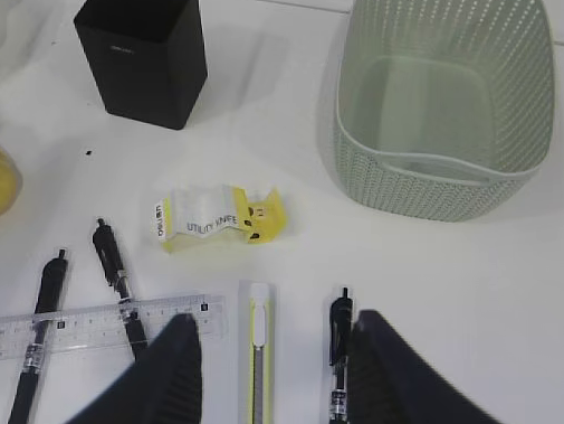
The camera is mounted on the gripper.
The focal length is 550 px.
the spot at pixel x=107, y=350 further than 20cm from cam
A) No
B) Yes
B
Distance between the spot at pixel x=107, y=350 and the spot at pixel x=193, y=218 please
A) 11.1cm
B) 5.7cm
A
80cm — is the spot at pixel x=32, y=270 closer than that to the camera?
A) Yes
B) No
A
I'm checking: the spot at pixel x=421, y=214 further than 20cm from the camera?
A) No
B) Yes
B
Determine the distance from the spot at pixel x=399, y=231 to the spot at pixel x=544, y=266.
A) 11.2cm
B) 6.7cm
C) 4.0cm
A
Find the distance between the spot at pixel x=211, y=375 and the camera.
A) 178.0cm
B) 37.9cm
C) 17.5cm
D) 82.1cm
B
